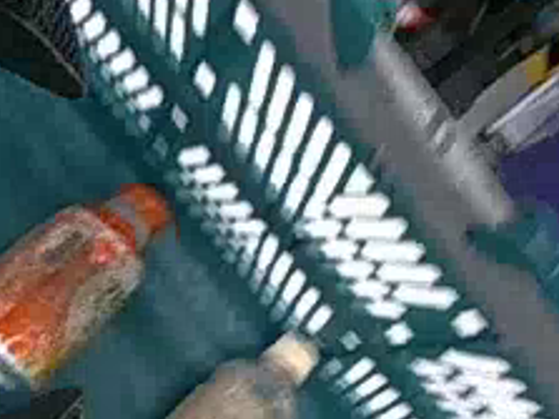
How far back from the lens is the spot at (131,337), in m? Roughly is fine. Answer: 0.36 m.
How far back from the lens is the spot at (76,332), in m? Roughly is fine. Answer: 0.27 m.
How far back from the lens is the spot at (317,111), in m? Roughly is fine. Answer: 0.23 m.
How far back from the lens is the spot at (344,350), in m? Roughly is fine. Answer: 0.35 m.
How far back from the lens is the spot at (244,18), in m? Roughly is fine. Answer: 0.23 m.
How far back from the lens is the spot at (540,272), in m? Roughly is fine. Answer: 0.20 m.
